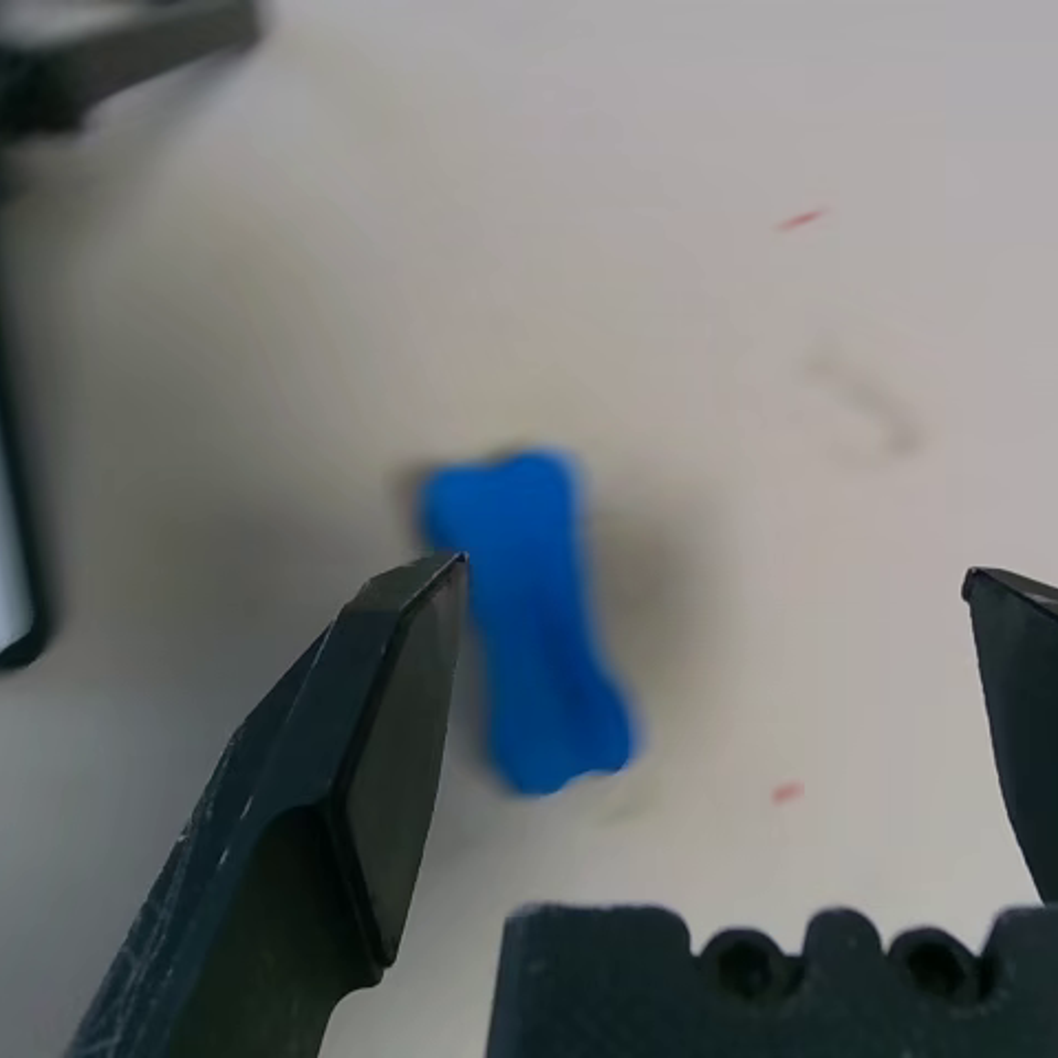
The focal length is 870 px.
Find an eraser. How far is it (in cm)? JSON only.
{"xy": [530, 622], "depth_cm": 18.0}
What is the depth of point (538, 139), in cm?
20.6
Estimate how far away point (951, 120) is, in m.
0.221
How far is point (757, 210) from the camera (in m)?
0.210
